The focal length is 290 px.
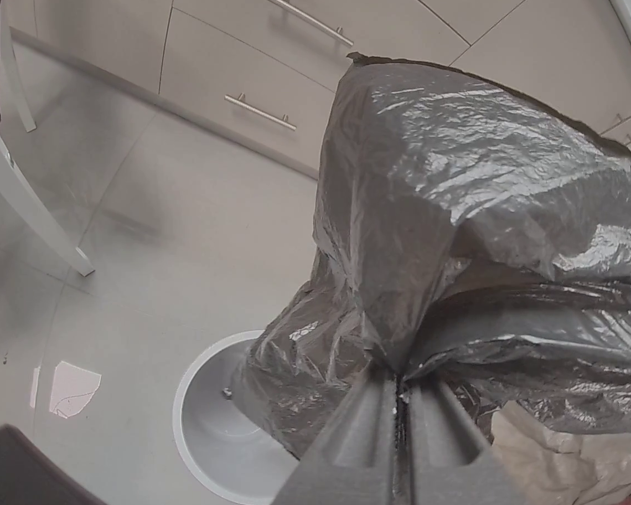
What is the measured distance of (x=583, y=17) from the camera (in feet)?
0.662

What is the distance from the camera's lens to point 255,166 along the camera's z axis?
745mm

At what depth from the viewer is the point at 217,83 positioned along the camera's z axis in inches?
20.26

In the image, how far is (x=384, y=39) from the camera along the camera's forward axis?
0.360 m

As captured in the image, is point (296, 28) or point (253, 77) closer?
point (296, 28)

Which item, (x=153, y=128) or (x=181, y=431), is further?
(x=153, y=128)

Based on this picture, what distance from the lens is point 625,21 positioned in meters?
0.164

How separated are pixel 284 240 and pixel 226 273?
164 mm

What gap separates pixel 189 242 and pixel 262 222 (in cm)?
17.7

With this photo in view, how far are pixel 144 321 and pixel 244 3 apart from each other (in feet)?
1.906

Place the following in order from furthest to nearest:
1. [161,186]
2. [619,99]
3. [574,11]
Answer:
[161,186] > [619,99] > [574,11]

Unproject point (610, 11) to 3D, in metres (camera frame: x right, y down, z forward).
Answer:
(0.411, -0.351, 0.171)

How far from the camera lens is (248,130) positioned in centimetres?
62.6

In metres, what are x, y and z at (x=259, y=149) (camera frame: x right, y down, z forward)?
(-0.161, -0.273, 0.756)

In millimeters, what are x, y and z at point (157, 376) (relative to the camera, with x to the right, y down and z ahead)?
(-307, 236, 521)

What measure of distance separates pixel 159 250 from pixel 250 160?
1.050 ft

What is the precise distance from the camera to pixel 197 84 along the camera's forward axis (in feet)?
1.722

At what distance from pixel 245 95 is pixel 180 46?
0.522ft

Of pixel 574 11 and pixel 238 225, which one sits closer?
pixel 574 11

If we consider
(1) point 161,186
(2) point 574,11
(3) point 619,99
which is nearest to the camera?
(2) point 574,11

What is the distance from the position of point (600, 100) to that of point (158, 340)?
974 mm

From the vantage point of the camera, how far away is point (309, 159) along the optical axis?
2.246 ft

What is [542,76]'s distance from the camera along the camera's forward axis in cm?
31.9
